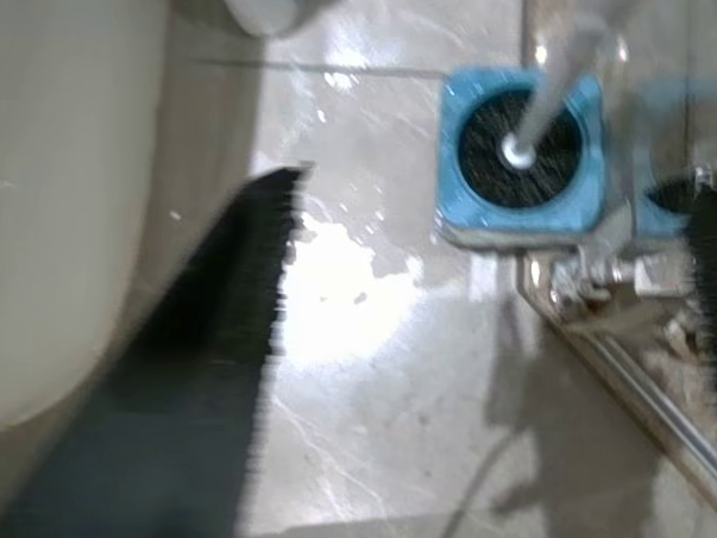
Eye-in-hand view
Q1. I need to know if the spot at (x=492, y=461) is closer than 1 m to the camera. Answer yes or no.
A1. yes

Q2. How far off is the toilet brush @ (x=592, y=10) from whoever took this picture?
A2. 0.246 m

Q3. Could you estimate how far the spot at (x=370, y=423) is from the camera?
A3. 0.640 m

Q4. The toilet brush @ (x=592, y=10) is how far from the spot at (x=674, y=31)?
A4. 0.425 m

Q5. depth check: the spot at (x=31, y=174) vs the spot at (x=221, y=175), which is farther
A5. the spot at (x=221, y=175)

